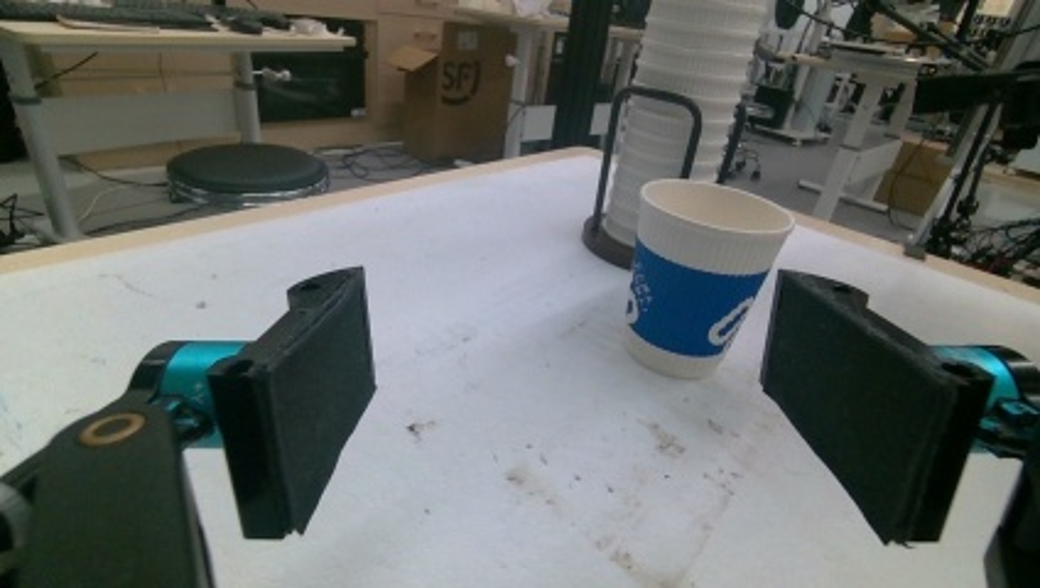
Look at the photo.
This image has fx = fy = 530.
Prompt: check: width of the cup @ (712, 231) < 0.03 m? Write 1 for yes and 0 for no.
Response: 0

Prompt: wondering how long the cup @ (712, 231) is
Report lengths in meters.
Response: ~0.110 m

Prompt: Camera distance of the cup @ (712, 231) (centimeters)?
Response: ~24.3 cm

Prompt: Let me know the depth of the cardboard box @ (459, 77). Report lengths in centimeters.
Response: ~259.7 cm

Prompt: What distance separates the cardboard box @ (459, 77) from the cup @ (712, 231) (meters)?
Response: ~2.598 m

